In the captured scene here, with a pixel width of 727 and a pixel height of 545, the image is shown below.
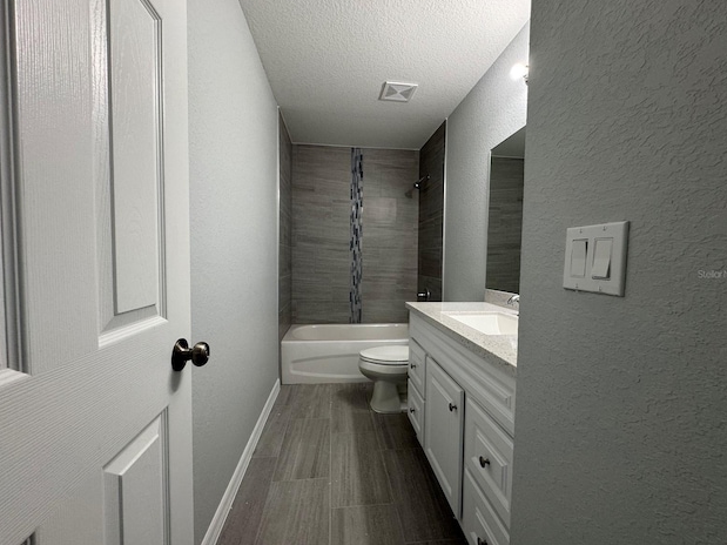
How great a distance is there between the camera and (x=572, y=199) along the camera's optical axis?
0.56 metres

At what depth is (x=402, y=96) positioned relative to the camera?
2444 mm

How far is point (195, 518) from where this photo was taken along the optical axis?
1104mm

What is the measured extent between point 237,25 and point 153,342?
163cm

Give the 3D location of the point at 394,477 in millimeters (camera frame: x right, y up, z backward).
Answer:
(156, -1040, -1671)

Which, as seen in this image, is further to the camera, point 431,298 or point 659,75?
point 431,298

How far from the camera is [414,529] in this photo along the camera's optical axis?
136 cm

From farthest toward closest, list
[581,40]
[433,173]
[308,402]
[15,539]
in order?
1. [433,173]
2. [308,402]
3. [581,40]
4. [15,539]

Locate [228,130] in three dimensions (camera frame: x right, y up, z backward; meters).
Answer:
(-0.59, 0.62, -1.45)

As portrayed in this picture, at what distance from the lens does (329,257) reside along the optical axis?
3653 millimetres

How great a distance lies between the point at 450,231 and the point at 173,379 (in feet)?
7.99

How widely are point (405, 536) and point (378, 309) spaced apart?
99.1 inches

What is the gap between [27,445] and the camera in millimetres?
337

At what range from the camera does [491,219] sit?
82.2 inches

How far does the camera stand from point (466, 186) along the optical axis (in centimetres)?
243

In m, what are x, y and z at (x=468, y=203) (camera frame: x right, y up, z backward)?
(0.76, 0.50, -2.40)

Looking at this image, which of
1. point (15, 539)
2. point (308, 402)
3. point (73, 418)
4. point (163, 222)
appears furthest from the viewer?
point (308, 402)

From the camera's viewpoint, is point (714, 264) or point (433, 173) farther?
point (433, 173)

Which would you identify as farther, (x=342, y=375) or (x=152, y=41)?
(x=342, y=375)

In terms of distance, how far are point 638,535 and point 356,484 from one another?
1.42 metres

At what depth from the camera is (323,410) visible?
2.44 meters

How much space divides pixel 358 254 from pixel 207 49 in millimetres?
2617

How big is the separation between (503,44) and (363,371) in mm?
2249
